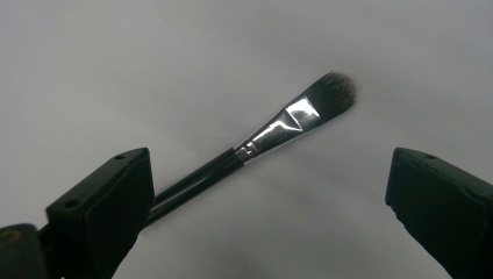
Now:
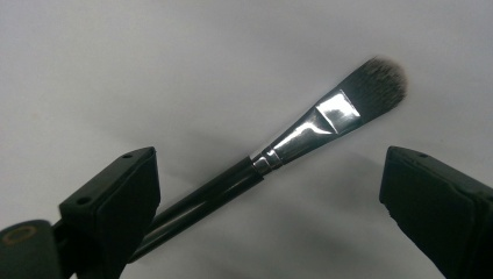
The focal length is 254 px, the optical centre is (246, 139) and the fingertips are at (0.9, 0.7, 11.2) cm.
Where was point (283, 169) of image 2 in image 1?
[259, 157]
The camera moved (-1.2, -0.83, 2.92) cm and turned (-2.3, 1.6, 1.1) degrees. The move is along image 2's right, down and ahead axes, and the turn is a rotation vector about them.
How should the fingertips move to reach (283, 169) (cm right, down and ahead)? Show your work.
In image 1: (259, 157)
Lens distortion: small
Without the rotation = (259, 157) rotated by (2.3, -1.6, -1.1) degrees = (252, 147)
Parallax in x = 252 - 283 = -31 px
Pixels from centre = 252 - 246 = 6 px
Depth = (focal length × move right - pixels from centre × move ahead) / parallax = (254 × (-1.2) - 6 × 2.92) / (-31) = (-304.8 - 17.52) / (-31) = -322.32 / (-31) = 10.4 cm
Right of the camera = (x - centre x) × depth / focal length = (283 - 246) × 10.4 / 254 = 1.5 cm
Down from the camera = (y - centre y) × depth / focal length = (169 - 139) × 10.4 / 254 = 1.2 cm
Offset = (right, down, depth) - fingertips = (1.5, 1.2, 10.4) - (0.9, 0.7, 11.2) = (0.6, 0.5, -0.8) cm
Between the fingers? yes
